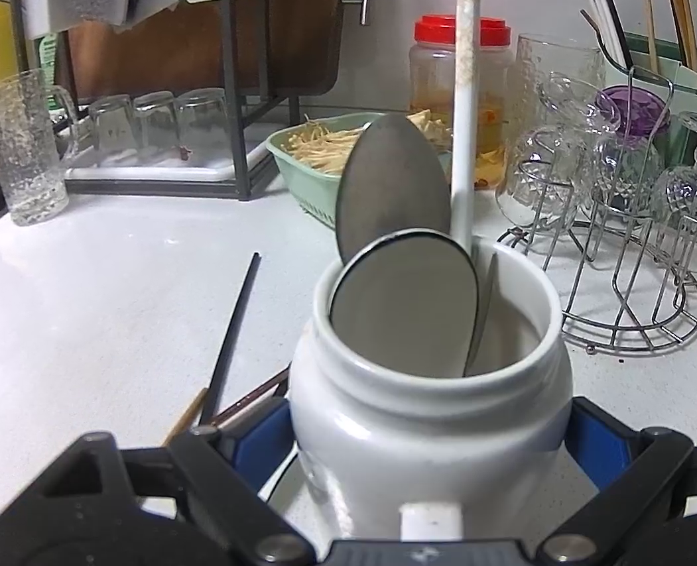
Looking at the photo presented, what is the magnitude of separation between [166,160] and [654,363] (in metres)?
0.493

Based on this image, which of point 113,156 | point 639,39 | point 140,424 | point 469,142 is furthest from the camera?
point 113,156

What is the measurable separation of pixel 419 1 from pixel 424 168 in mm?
440

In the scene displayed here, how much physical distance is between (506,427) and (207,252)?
0.331m

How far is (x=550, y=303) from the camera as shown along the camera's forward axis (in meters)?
0.109

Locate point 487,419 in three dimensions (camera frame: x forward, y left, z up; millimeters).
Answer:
(93, -27, -28)

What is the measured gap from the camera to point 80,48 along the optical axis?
0.498m

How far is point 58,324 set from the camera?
318 mm

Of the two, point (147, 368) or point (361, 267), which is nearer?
point (361, 267)

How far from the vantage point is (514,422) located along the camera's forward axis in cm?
9.6

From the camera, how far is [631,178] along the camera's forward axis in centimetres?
30.4

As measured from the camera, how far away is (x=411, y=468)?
9.4 centimetres

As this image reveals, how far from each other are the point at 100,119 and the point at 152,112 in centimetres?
8.7

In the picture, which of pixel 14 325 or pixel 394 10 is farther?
pixel 394 10

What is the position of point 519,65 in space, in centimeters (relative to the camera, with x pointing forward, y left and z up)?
(40.2, -15.2, 20.3)

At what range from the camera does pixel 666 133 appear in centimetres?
28.2

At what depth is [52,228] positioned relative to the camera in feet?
1.450

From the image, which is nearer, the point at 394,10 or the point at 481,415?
the point at 481,415

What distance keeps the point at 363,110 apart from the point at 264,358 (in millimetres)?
369

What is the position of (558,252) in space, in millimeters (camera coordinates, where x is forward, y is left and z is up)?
(362, -164, 25)

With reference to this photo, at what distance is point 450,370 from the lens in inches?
4.95

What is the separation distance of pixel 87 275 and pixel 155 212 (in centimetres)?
10.6

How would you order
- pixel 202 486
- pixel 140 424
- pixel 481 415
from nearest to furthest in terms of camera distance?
1. pixel 202 486
2. pixel 481 415
3. pixel 140 424
